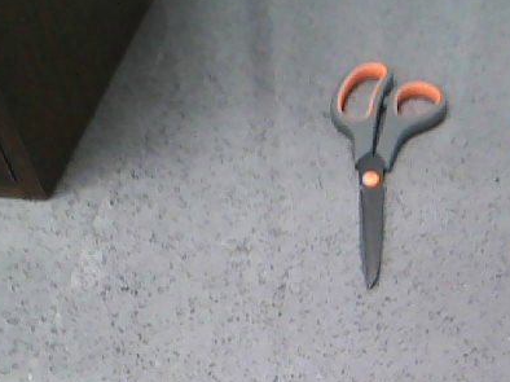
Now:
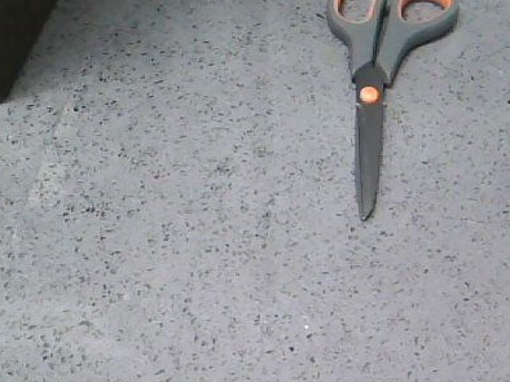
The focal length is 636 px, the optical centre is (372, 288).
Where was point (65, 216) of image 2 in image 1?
[103, 295]
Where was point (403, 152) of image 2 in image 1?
[403, 227]
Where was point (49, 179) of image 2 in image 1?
[89, 263]
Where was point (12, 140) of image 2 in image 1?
[55, 231]
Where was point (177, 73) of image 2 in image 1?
[201, 168]
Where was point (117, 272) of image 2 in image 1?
[148, 342]
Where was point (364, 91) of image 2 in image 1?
[366, 176]
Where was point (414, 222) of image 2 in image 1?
[415, 288]
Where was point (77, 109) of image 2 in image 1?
[112, 202]
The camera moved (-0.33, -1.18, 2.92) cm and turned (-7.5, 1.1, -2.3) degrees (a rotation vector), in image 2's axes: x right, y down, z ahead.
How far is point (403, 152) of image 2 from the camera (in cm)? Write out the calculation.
Match in image 1: (403, 227)
Lens distortion: small
With the camera's turn undone = (403, 227) rotated by (7.5, -1.1, 2.3) degrees = (395, 143)
Disparity in y = 143 - 152 = -9 px, too small to triangulate
Estimated depth ≈ 33.8 cm
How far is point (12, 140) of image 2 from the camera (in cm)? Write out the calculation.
Match in image 1: (55, 231)
Lens distortion: small
With the camera's turn undone = (55, 231) rotated by (7.5, -1.1, 2.3) degrees = (37, 131)
Disparity in x = 37 - 12 = 25 px
Pixels from centre = 37 - 372 = -335 px
Depth = (focal length · move right - pixels from centre · move ahead) / disparity = (636 · (-0.33) - (-335) · 2.92) / 25 = (-209.88 - (-978.2)) / 25 = 768.32 / 25 = 30.7 cm
